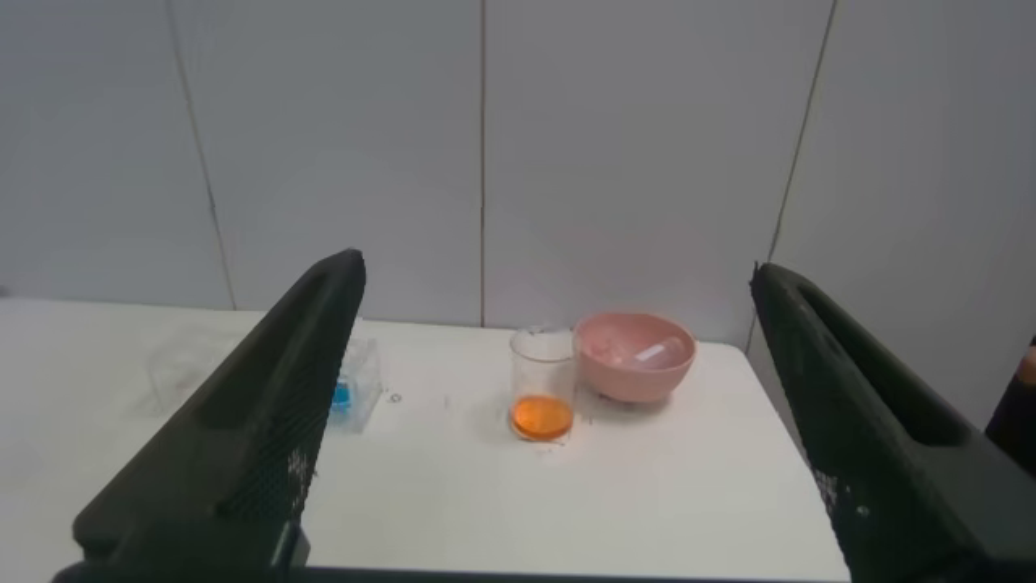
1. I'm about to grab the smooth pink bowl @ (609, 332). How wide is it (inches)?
5.8in.
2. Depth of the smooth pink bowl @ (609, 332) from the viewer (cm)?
70.8cm.
